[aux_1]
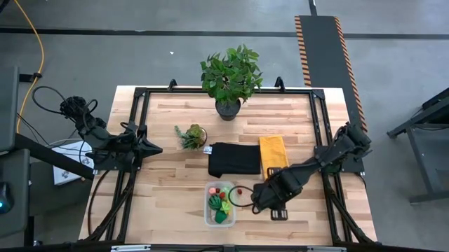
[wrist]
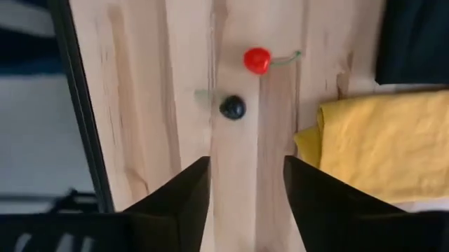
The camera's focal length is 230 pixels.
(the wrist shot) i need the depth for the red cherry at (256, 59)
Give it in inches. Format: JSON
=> {"value_in": 8.0}
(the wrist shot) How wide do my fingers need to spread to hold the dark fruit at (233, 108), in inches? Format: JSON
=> {"value_in": 1.0}
